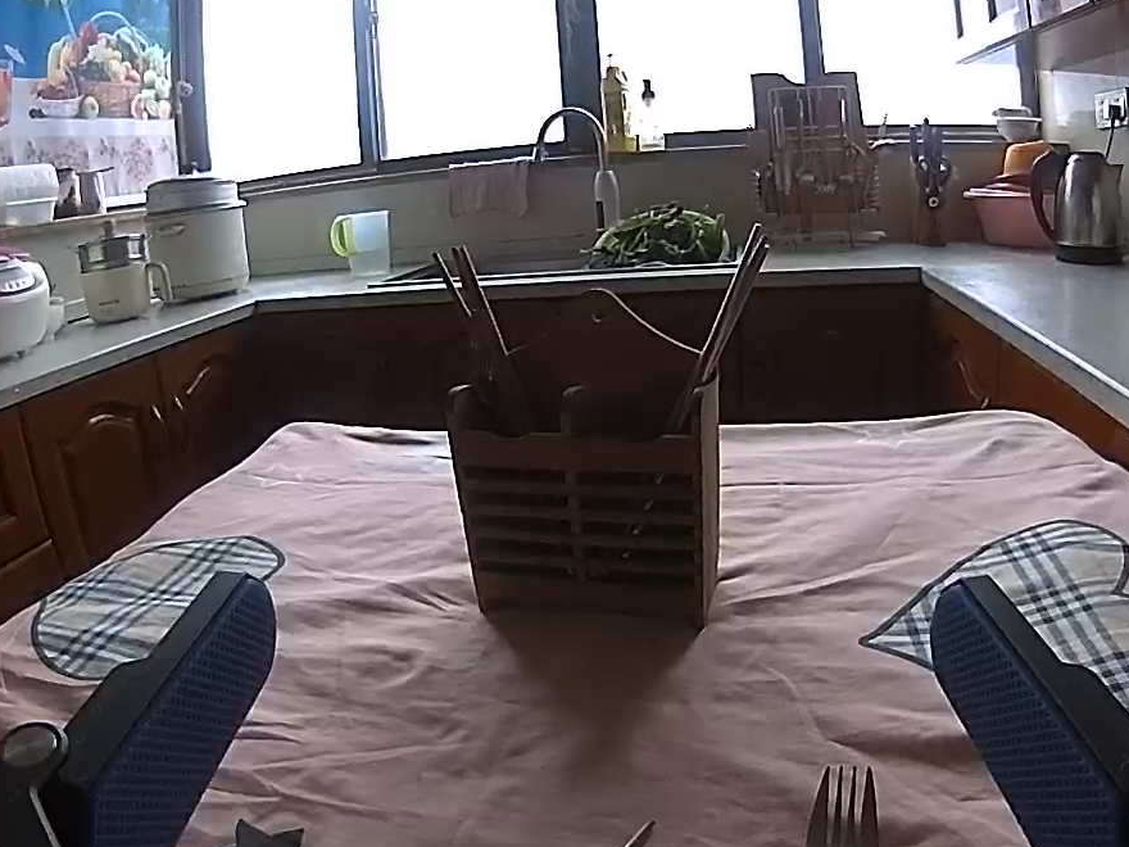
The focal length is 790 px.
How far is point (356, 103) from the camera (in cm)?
230.7
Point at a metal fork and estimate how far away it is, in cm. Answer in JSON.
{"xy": [840, 843], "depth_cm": 25.3}
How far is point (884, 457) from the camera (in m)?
0.64
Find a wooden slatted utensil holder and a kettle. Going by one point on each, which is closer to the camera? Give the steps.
Wooden slatted utensil holder: at (606, 524), depth ≈ 43.5 cm
Kettle: at (1083, 182), depth ≈ 132.5 cm
Comparison: 43.5 < 132.5
Closer to the camera: wooden slatted utensil holder
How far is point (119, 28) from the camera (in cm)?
197.3
